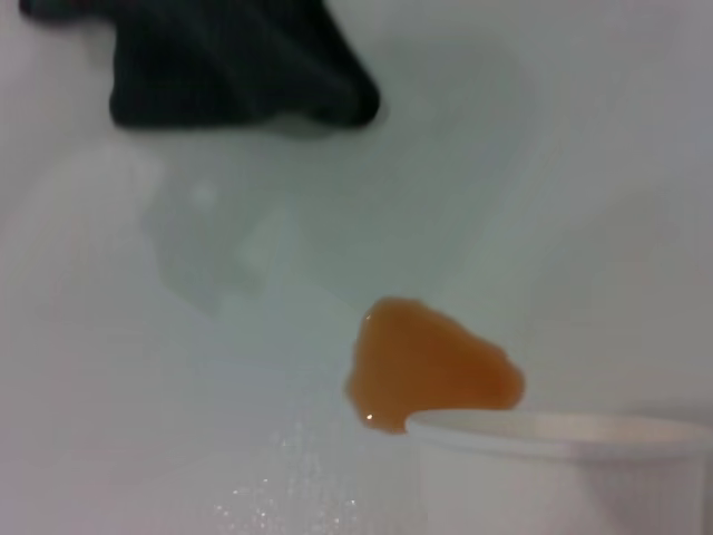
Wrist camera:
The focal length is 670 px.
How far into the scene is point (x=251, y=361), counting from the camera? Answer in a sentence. Point (x=251, y=361) has a depth from the camera of 23.3 cm.
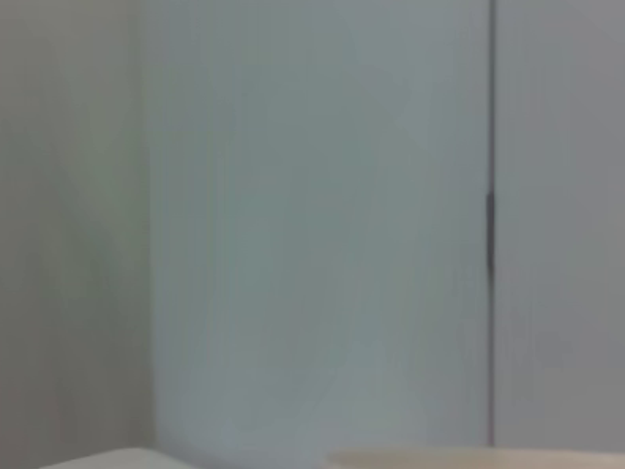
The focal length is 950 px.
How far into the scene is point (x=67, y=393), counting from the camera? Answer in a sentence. Point (x=67, y=393) has a depth from the camera of 109.3 cm.
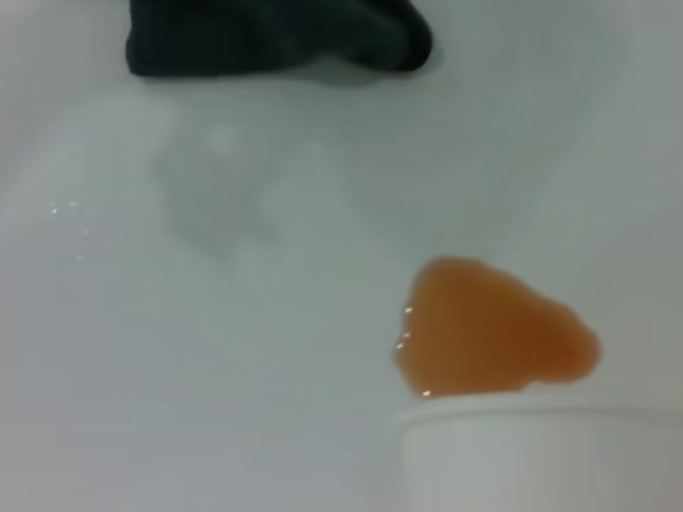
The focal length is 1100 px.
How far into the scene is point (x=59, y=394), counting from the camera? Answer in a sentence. Point (x=59, y=394) has a depth from the camera of 31.9 cm.
